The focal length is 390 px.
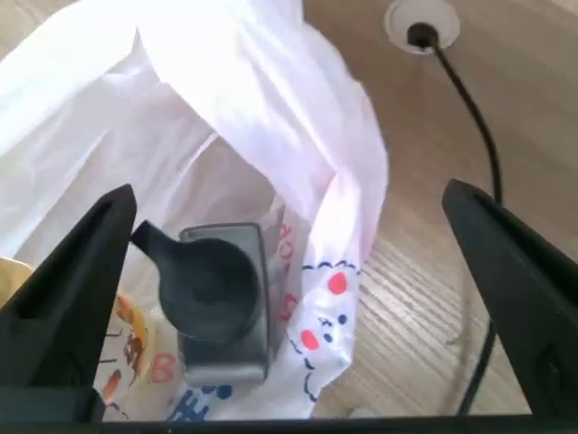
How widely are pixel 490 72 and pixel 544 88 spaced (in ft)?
0.138

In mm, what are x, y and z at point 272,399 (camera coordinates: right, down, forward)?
(-8, 89, 190)

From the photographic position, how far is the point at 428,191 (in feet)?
0.934

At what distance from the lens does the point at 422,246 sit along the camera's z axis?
270 millimetres

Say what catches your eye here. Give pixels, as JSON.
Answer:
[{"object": "black cable", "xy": [494, 162]}]

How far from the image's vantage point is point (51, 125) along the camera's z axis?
0.240 m

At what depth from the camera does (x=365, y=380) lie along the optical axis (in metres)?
0.241

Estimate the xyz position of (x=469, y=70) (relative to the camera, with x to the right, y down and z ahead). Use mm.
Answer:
(140, -115, 317)

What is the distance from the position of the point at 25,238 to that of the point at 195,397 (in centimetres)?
15.3

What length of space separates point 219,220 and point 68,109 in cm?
12.3

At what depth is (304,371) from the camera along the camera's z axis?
0.181 m

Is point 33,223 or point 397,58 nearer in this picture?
point 33,223

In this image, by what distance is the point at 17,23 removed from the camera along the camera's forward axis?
1.096 ft

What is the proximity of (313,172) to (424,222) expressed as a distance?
0.417 ft

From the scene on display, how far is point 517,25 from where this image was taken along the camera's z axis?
0.336 m

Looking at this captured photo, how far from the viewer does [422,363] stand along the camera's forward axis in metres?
0.246

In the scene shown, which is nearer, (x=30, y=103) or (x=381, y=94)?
(x=30, y=103)
